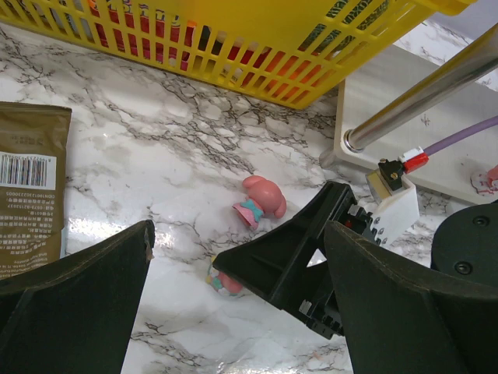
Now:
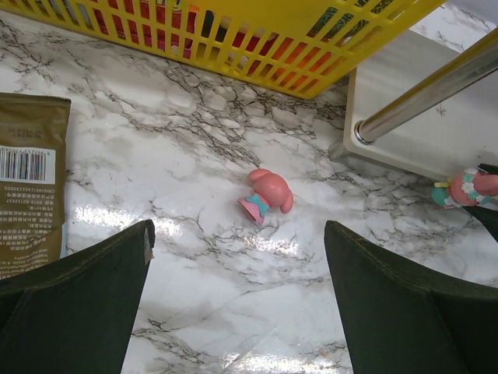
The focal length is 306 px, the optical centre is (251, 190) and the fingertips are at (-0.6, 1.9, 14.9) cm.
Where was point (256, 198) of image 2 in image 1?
[251, 204]
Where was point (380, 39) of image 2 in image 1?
[366, 53]
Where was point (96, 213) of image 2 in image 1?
[94, 219]
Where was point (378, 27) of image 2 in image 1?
[364, 42]
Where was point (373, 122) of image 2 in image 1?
[362, 131]
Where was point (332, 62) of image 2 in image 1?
[322, 75]
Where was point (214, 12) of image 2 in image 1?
[210, 27]
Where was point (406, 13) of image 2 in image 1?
[389, 30]
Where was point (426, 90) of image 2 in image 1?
[409, 100]
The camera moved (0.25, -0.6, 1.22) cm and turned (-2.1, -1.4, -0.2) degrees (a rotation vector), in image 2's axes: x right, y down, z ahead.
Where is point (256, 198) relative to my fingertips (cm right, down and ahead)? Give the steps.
Match in image 1: (251, 204)
Lens distortion: small
Corrected for the turn = (251, 204) rotated by (2.1, 1.4, 0.2) degrees = (258, 193)
Parallax in y = 193 - 198 = -5 px, too small to triangulate
Depth by eye ≈ 32.9 cm
Right of the camera = (x - centre x) × depth / focal length = (256 - 251) × 32.9 / 306 = 0.5 cm
Down from the camera = (y - centre y) × depth / focal length = (198 - 190) × 32.9 / 306 = 0.9 cm
From the fingertips = (right, down, depth) - fingertips = (0.5, 0.9, 32.9) - (-0.6, 1.9, 14.9) = (1.1, -1.0, 18.0) cm
Between the fingers? no
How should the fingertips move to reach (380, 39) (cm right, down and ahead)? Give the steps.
Match in image 1: (366, 53)
Lens distortion: small
Corrected for the turn = (366, 53) rotated by (2.1, 1.4, 0.2) degrees = (377, 38)
Parallax in x = 377 - 380 = -3 px, too small to triangulate
Depth by eye ≈ 27.6 cm
Right of the camera ≈ 11.8 cm
Down from the camera ≈ -13.8 cm
From the fingertips = (right, down, depth) - fingertips = (11.8, -13.8, 27.6) - (-0.6, 1.9, 14.9) = (12.4, -15.7, 12.7) cm
Between the fingers? no
